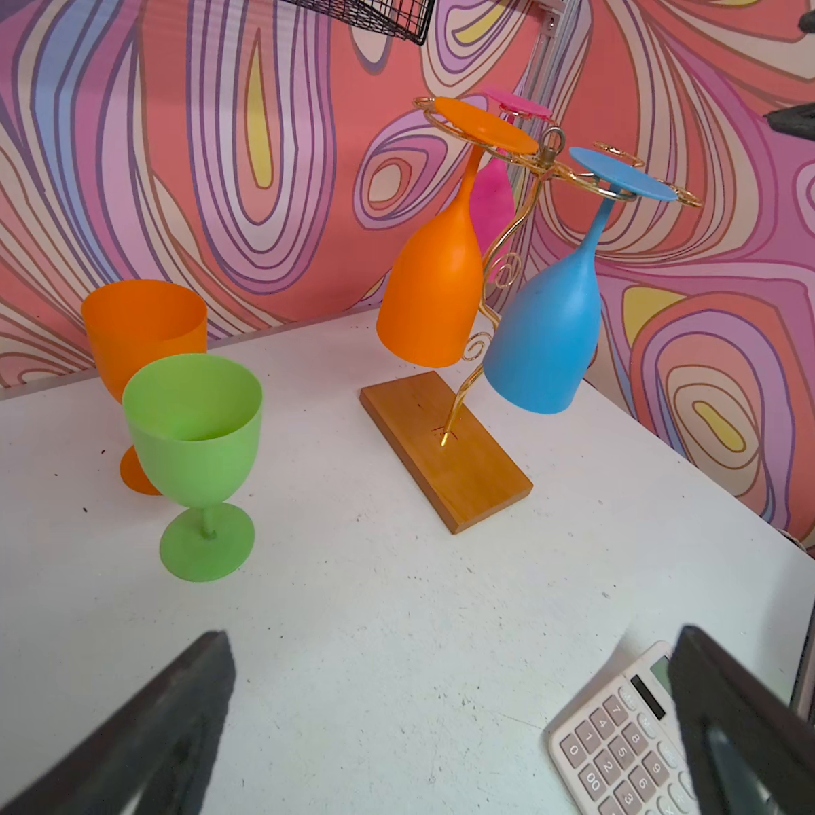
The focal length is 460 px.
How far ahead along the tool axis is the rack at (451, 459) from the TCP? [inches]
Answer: 15 inches
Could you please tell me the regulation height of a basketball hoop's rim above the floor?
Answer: 10 feet (about 3.05 m)
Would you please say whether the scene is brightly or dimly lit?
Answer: Brightly lit
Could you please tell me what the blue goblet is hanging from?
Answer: A gold-coloured metal holder
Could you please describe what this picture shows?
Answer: A gripper's fingers reach over a white table with colourful plastic goblets, some hanging upside down from a gold-coloured holder on a wooden base, along with a calculator, in front of a wall with a swirling multicoloured pattern.
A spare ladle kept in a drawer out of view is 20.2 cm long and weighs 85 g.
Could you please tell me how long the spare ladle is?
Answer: 20.2 cm
